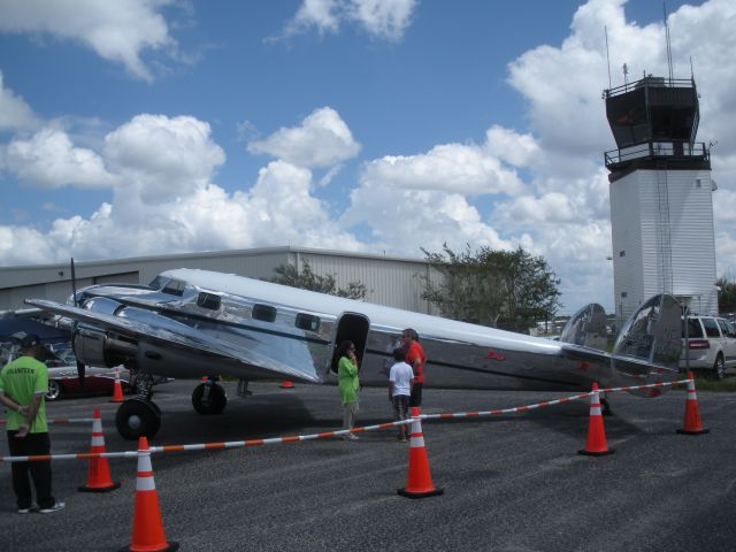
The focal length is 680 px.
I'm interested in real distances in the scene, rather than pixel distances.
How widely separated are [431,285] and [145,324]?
93.9ft

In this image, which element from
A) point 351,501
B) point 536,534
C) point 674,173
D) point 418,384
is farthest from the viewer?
point 674,173

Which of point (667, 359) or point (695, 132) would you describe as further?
point (695, 132)

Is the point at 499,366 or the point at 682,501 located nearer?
the point at 682,501

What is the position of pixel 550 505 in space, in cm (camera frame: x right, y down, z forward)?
(182, 229, 680)

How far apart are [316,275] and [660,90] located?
75.7 feet

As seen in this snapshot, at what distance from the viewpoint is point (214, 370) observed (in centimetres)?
1162

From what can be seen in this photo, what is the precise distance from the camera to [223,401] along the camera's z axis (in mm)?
14484

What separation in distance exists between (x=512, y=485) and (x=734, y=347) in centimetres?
1585

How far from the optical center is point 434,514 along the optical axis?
6.60m

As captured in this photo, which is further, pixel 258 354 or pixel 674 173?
pixel 674 173

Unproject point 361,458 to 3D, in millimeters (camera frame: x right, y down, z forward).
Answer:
(-88, 2534, 9484)

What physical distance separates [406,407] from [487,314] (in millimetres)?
28184

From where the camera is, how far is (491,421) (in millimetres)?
12492

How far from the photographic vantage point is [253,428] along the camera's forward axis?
12.5 metres

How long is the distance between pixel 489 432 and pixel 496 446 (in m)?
1.25

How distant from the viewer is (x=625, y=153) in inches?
1631

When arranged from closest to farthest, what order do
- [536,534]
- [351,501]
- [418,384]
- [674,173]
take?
[536,534], [351,501], [418,384], [674,173]

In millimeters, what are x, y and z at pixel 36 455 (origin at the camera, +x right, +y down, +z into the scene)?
(-3511, 1904, 7219)

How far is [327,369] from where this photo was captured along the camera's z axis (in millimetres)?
11633

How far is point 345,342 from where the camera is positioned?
11.2 metres

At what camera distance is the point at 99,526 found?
656 cm

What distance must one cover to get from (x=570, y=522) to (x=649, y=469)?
102 inches
